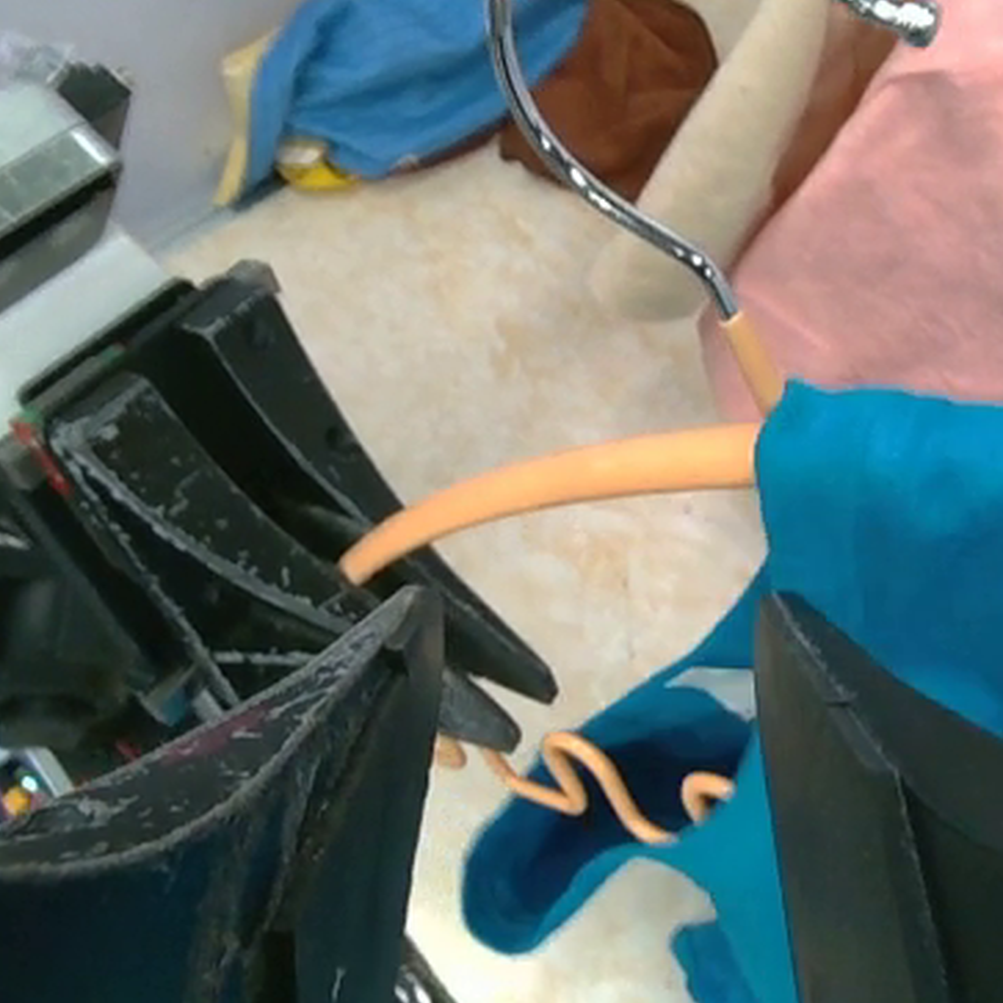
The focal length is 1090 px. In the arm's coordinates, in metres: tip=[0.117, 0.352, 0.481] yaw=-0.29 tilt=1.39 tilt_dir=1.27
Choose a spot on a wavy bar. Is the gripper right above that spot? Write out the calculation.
Wavy bar: pixel (598, 763)
Spot straight below the gripper: (573, 944)
Gap right in the image ≈ 0.003 m
Gap up in the image ≈ 0.007 m
Image right, in the arm's axes = (cos(yaw), sin(yaw)) = (cos(-0.29), sin(-0.29)) = (0.958, -0.286)
Image up, in the arm's axes = (-sin(yaw), cos(yaw)) = (0.286, 0.958)
Move = gap right × image right + gap up × image up = 0.003 × (0.958, -0.286) + 0.007 × (0.286, 0.958) = (0.005, 0.006) m
New position = tip + move = (0.117, 0.352) + (0.005, 0.006) = (0.122, 0.358) m
Length of the move = √(0.005² + 0.006²) = 0.008 m
Lined up (within 0.02 m)? 0.008 < 0.02, so yes
